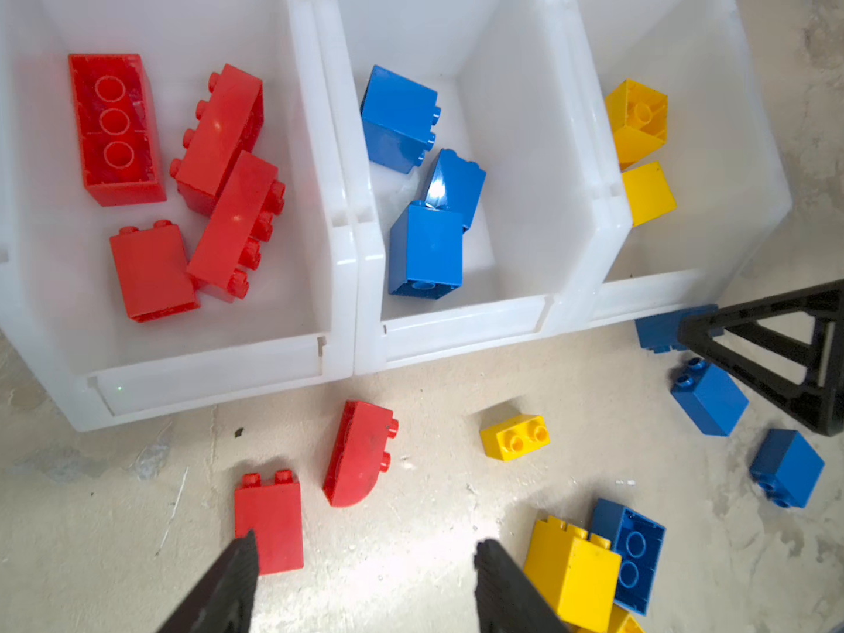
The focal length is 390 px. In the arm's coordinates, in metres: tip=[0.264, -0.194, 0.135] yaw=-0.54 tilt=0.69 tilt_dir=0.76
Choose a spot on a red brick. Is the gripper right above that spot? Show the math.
Red brick: pixel (273, 529)
Spot straight below the gripper: (316, 487)
Offset right in the image ≈ -0.021 m
Offset up in the image ≈ -0.015 m
Image right, in the arm's axes = (cos(yaw), sin(yaw)) = (cos(-0.54), sin(-0.54)) = (0.858, -0.514)
Image up, in the arm's axes = (-sin(yaw), cos(yaw)) = (0.514, 0.858)
Move = offset right · image right + offset up · image up = -0.021 · (0.858, -0.514) + (-0.015) · (0.514, 0.858) = (-0.026, -0.002) m
New position = tip + move = (0.264, -0.194) + (-0.026, -0.002) = (0.238, -0.196) m
Distance to move = √((-0.026)² + (-0.002)²) = 0.026 m
Lined up (within 0.02 m)? 0.026 ≥ 0.02, so no
